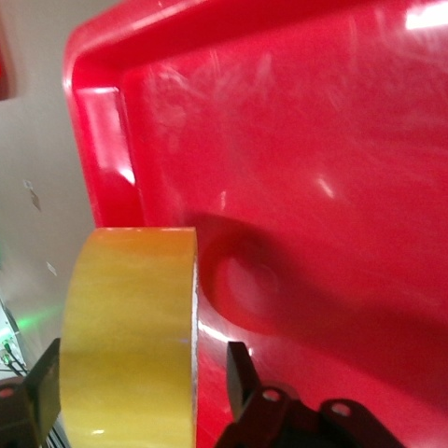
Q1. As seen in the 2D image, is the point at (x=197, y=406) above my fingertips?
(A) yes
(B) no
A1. B

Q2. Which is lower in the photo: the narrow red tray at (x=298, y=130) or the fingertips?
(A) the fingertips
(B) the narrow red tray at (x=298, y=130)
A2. A

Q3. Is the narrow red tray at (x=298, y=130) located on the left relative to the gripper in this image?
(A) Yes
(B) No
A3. B

